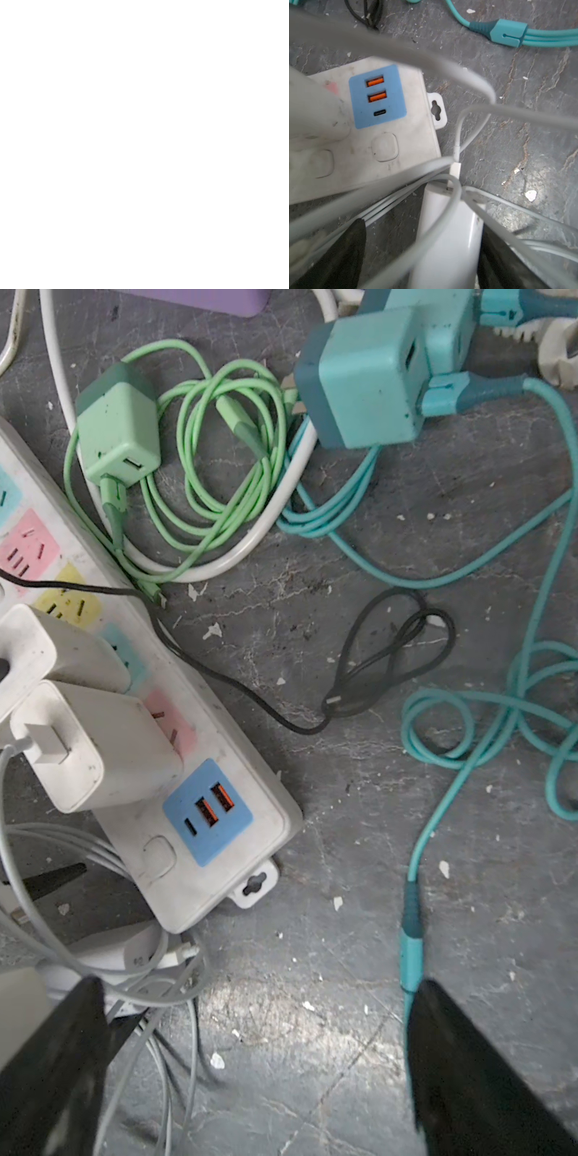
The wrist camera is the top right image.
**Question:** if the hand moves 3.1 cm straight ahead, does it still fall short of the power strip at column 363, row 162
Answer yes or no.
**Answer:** No

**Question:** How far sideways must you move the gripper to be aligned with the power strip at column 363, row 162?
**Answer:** 3.3 cm left

